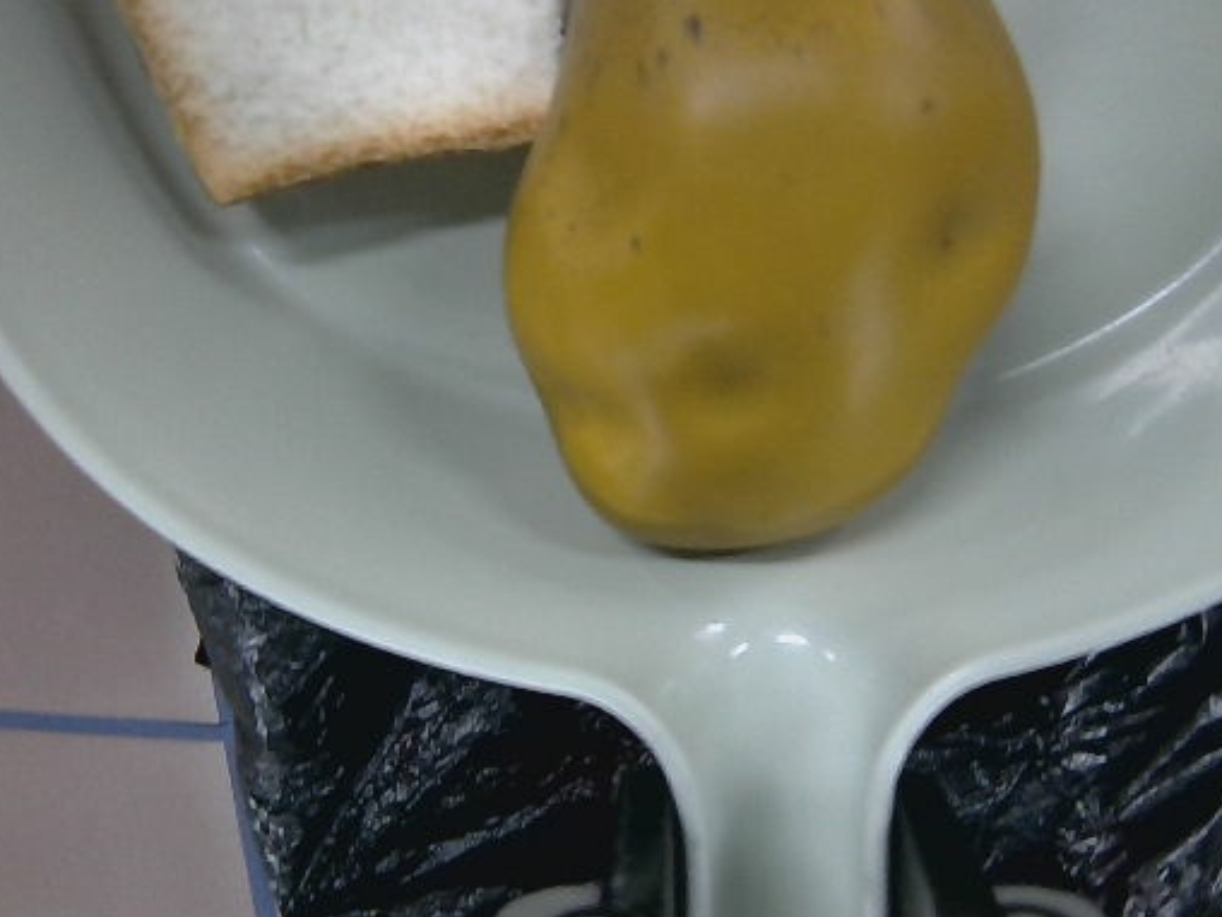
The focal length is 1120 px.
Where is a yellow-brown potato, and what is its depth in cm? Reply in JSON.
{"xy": [778, 200], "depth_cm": 12.4}
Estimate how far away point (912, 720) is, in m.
0.136
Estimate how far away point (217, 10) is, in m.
0.156
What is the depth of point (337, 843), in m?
0.307
